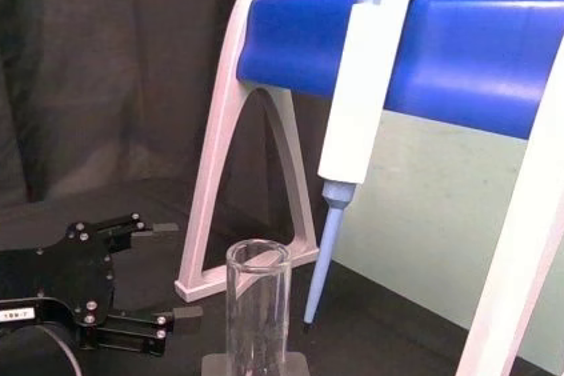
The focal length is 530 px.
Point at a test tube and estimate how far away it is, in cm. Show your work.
Pixel: (260, 362)
Edges: (228, 357), (284, 357)
Apparent size = 284 - 228 = 56 px
Physical size ~ 1.5 cm
Distance from the camera = focal length * physical size / apparent size = 530 * 1.5 / 56 = 14.2 cm
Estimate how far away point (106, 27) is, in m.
0.719
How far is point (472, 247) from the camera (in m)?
0.758
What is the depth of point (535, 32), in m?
0.246
